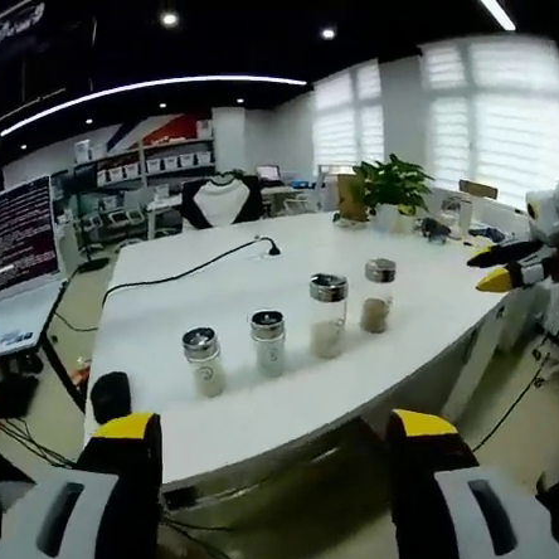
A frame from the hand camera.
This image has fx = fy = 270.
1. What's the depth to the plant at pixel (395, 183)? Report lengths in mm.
~1015 millimeters
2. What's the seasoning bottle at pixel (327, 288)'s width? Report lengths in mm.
~48 millimeters
